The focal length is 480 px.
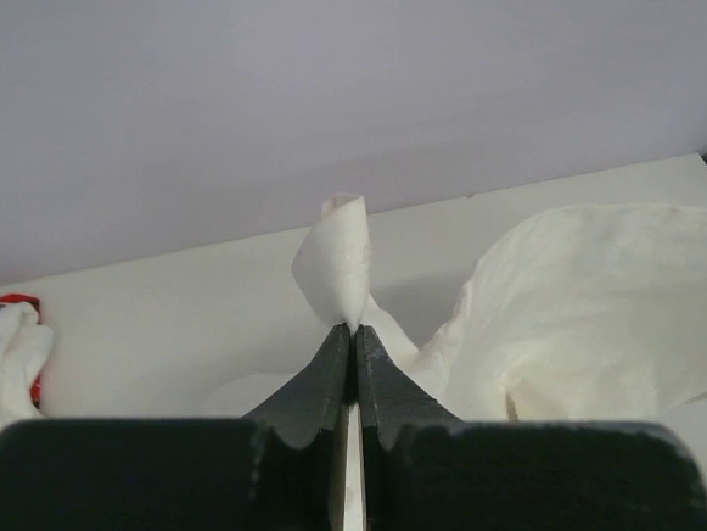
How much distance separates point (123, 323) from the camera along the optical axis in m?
0.504

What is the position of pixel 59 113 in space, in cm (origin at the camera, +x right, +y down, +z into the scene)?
(-20.7, -10.7, 33.8)

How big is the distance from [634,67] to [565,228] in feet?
0.860

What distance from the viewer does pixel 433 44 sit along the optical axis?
38.0cm

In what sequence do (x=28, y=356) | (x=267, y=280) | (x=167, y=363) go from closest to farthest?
1. (x=28, y=356)
2. (x=167, y=363)
3. (x=267, y=280)

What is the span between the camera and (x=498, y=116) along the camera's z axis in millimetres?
490

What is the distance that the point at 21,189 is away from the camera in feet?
1.285

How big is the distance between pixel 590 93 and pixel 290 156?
322 millimetres

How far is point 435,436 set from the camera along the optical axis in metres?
0.032

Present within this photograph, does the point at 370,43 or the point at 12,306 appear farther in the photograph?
the point at 12,306

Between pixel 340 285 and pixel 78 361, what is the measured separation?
444mm

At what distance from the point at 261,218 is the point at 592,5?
367mm

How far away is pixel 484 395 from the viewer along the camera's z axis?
42.9 cm

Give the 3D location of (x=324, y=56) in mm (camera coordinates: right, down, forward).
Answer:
(-22, -156, 361)

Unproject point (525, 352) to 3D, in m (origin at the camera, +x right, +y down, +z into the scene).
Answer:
(0.152, 0.077, 0.419)

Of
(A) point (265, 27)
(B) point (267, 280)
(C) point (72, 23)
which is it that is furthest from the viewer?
(B) point (267, 280)

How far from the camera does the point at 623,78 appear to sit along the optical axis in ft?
1.625

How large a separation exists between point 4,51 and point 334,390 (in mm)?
323

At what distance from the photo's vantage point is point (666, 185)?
0.691 m

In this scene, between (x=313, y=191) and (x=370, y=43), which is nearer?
(x=370, y=43)

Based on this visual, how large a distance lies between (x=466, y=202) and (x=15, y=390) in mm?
531

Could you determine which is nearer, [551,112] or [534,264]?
[534,264]

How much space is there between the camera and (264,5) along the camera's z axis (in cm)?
31.0
